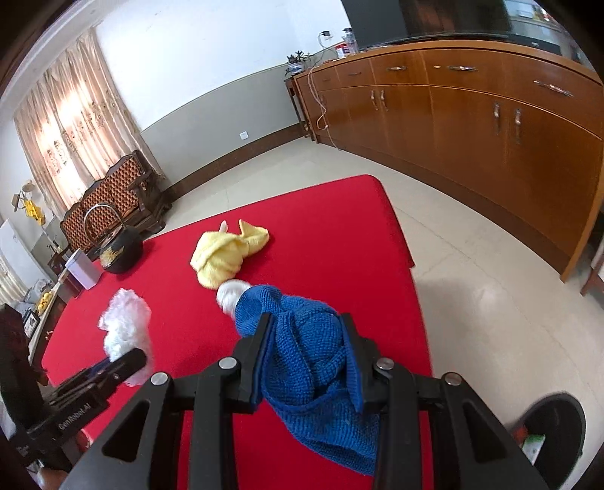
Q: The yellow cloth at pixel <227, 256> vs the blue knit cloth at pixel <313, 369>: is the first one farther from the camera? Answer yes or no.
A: Yes.
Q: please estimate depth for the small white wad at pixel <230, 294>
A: Roughly 24.1 centimetres.
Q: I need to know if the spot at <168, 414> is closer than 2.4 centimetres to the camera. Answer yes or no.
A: No.
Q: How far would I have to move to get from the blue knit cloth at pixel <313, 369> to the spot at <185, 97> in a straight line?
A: Roughly 276.9 centimetres.
